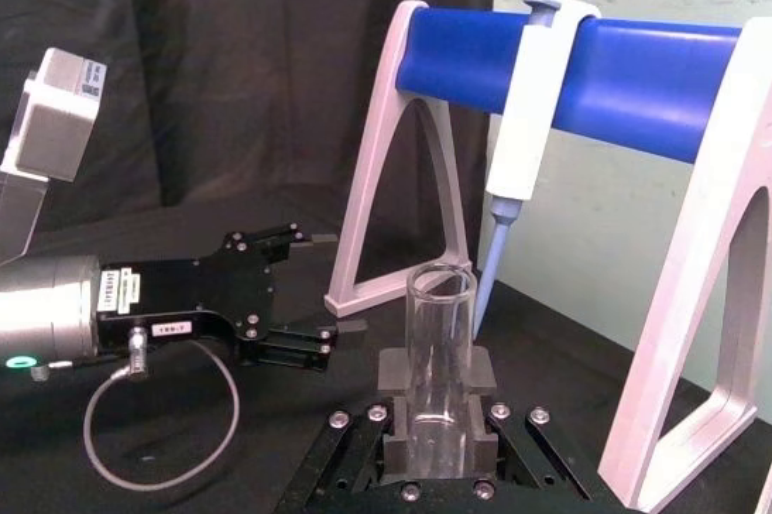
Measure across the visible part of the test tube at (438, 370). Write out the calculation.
Real size ≈ 1.5 cm
Endpoints: (409, 370), (467, 370)
Apparent size = 467 - 409 = 58 px
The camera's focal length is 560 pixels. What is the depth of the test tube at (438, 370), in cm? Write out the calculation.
Depth = focal length · real size / apparent size = 560 · 1.5 / 58 = 14.5 cm
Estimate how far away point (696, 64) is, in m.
0.281
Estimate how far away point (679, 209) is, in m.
0.725
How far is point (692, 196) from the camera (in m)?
0.271
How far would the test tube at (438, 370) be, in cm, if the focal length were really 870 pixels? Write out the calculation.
Depth = focal length · real size / apparent size = 870 · 1.5 / 58 = 22.5 cm
